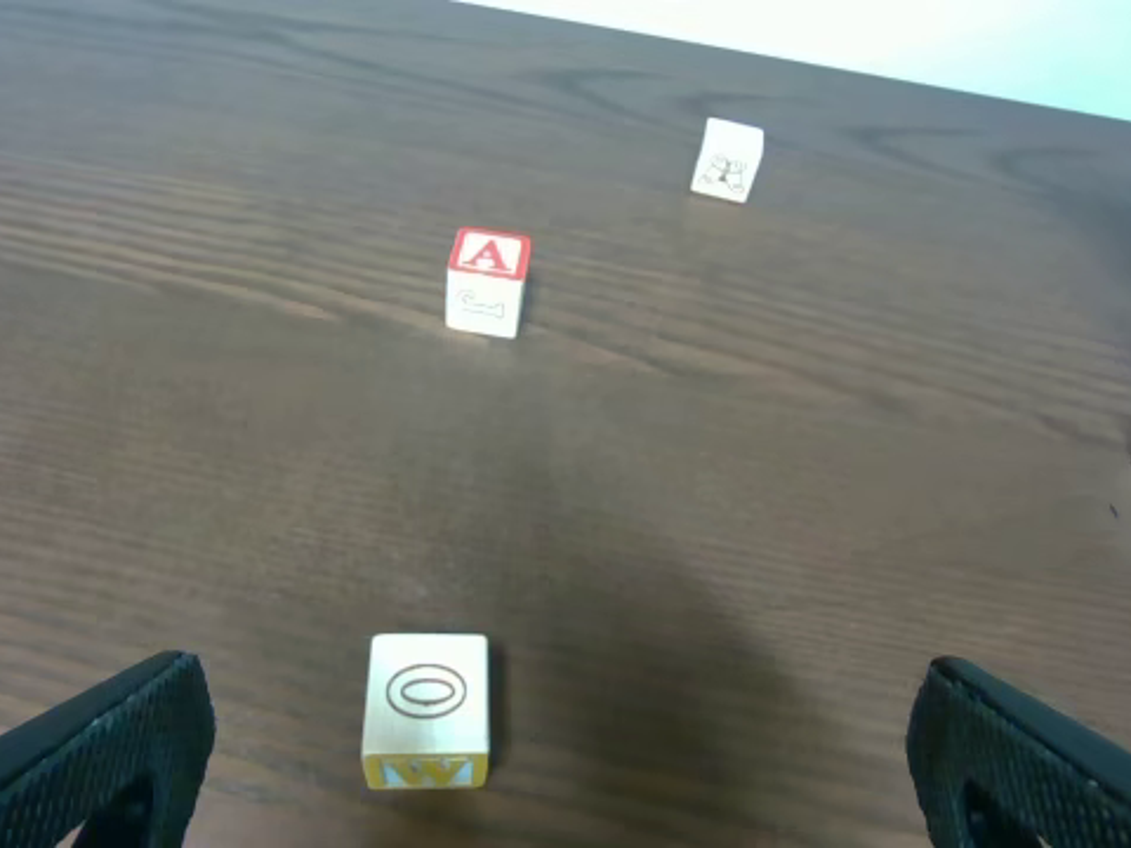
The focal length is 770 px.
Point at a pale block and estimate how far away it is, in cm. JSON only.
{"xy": [729, 156], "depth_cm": 39.4}
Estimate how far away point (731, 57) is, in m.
0.535
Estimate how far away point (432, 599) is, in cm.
23.6
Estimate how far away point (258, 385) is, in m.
0.283
